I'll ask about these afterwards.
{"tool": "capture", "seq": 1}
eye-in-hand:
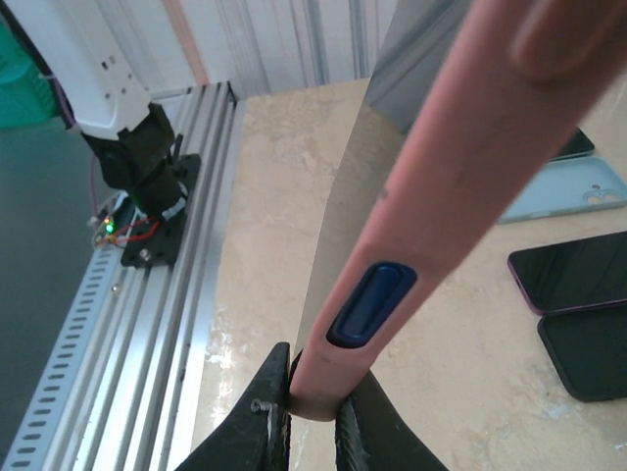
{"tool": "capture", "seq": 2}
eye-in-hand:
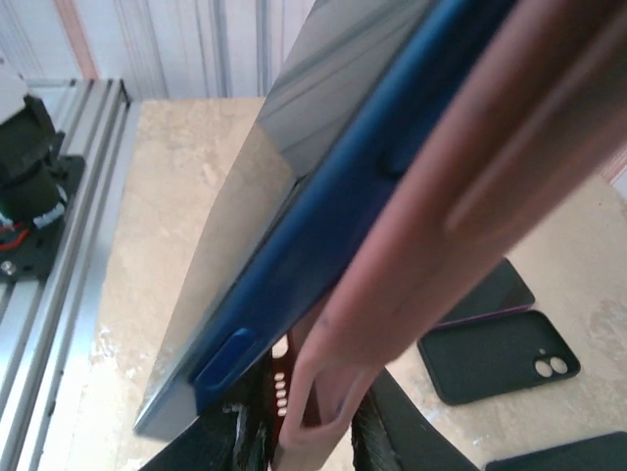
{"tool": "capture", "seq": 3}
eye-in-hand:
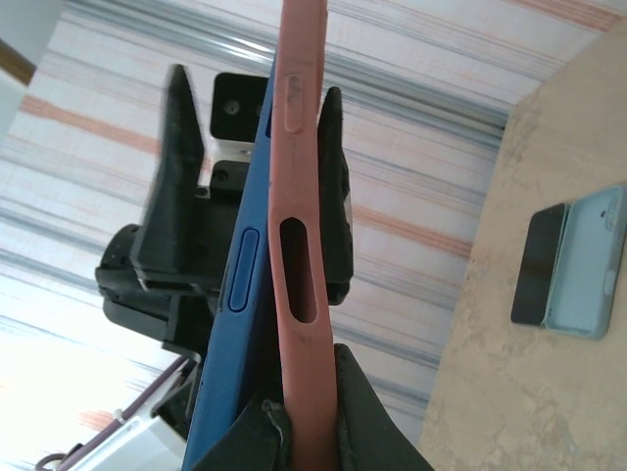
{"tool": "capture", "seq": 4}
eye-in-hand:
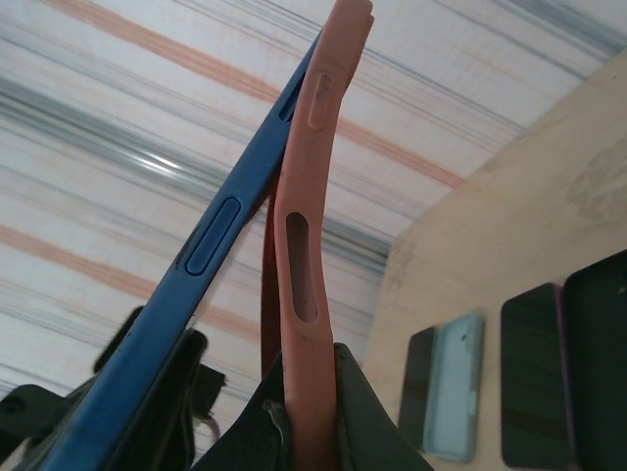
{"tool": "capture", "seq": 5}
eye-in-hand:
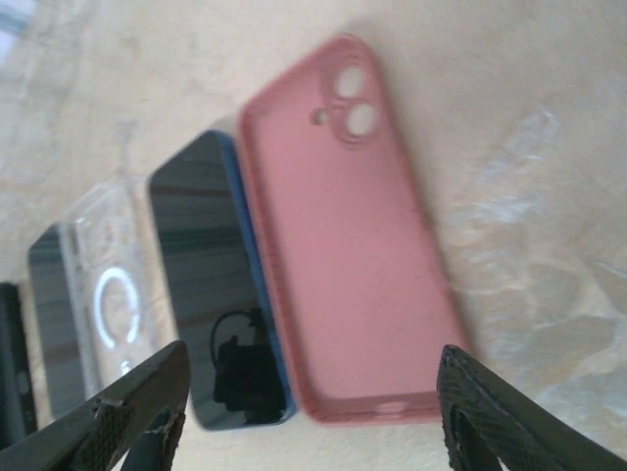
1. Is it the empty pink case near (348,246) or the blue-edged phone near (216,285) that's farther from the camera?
The blue-edged phone.
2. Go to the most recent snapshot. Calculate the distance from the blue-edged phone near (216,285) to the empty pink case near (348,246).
7.6 centimeters.
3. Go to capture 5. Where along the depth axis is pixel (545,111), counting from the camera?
12.3 centimeters.
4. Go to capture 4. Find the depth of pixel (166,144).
78.6 centimeters.
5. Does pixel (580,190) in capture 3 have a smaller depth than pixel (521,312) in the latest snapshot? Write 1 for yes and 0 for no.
0
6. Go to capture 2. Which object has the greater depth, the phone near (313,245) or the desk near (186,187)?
The desk.
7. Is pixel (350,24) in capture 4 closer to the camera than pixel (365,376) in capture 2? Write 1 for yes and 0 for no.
0
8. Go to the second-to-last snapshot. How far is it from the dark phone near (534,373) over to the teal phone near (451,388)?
12.0 centimeters.
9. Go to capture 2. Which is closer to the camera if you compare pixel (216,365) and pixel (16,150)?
Pixel (216,365).
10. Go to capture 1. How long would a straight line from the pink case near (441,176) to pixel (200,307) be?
41.1 centimeters.
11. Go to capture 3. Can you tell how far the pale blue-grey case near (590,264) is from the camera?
37.6 centimeters.
